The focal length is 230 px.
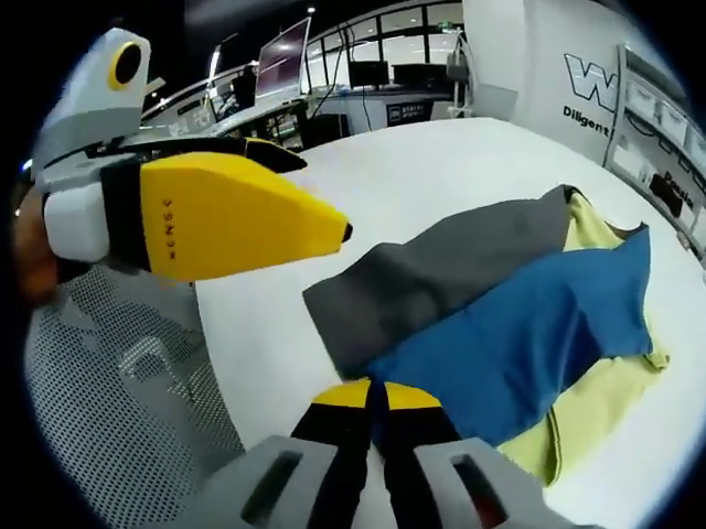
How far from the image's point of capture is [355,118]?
190.4cm

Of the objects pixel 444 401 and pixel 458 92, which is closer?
pixel 444 401

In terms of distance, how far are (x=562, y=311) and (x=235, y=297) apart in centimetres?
27.4

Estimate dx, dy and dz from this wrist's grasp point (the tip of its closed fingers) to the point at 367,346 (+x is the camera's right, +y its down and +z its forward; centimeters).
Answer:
(-1.1, -0.9, 2.4)

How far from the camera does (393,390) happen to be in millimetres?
97

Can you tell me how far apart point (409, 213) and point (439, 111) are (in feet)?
7.593

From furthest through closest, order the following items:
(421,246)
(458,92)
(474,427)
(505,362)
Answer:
(458,92) → (421,246) → (505,362) → (474,427)

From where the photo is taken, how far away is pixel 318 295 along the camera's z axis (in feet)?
0.609

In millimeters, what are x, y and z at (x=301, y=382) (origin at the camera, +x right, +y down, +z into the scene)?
(-43, 70, 139)

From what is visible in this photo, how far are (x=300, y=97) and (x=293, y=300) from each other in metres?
0.514

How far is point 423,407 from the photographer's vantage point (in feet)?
0.267

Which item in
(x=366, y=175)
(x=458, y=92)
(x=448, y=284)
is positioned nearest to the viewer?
(x=448, y=284)

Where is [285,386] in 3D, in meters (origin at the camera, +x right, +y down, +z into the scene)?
(-0.055, 0.073, 0.137)

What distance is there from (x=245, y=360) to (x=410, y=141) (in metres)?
0.509

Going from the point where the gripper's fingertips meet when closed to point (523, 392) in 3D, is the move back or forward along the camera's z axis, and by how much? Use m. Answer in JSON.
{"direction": "back", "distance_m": 0.019}

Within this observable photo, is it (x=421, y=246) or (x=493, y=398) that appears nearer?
(x=493, y=398)

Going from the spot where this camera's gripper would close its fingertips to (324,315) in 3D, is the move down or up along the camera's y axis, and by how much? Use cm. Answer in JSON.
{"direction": "up", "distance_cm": 2.6}

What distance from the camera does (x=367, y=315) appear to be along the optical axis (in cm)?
16.7

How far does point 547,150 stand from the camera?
47.6 centimetres

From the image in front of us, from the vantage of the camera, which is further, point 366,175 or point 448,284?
point 366,175

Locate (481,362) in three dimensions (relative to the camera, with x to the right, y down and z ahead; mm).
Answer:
(75, 56, 132)

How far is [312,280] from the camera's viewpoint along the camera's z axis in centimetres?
19.9

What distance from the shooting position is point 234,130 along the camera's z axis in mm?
375

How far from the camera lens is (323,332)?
0.163m

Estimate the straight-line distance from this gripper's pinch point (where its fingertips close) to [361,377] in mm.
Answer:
20

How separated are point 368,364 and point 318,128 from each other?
260.7 cm
